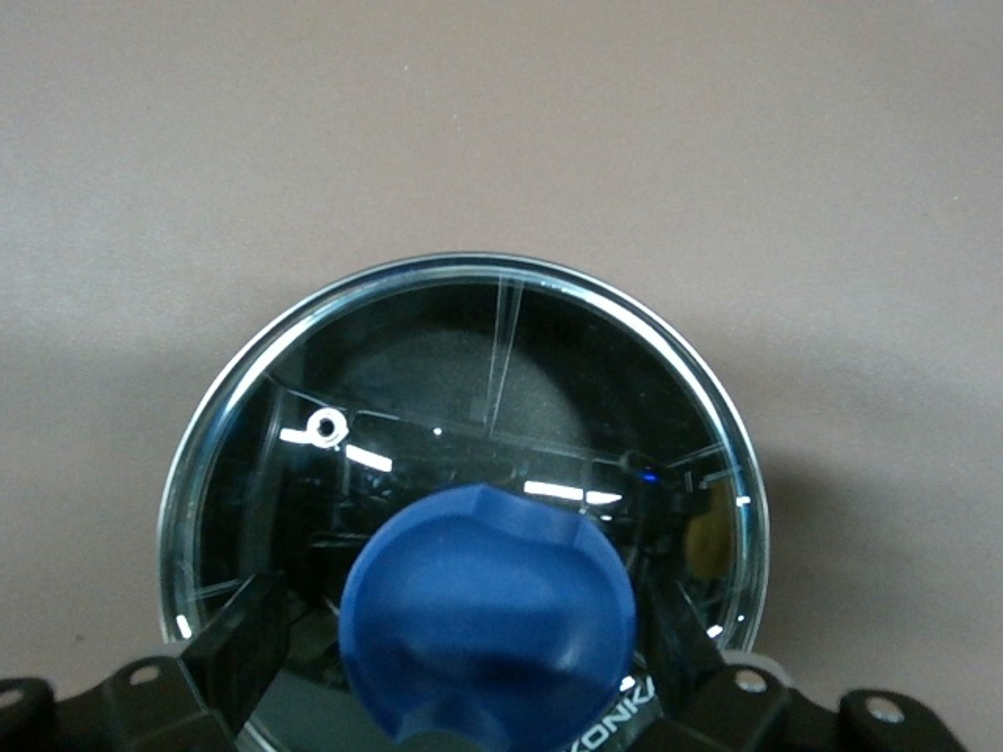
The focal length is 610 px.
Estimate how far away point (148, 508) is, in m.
0.245
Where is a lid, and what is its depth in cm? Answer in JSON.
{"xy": [433, 375], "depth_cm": 19.7}
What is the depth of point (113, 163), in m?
0.243
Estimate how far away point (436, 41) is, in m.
0.253
